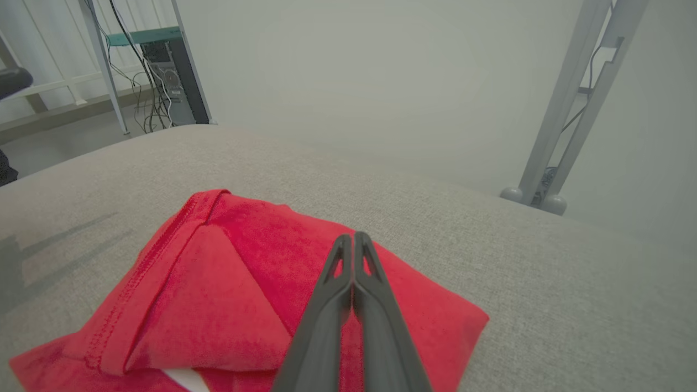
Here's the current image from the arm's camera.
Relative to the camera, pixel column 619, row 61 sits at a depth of 39 centimetres.
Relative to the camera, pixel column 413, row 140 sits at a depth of 61 centimetres.
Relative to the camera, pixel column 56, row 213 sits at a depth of 30 centimetres.
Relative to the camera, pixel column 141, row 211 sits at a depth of 28 centimetres.
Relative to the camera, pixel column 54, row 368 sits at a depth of 13 centimetres.
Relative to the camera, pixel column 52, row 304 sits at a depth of 19 centimetres.
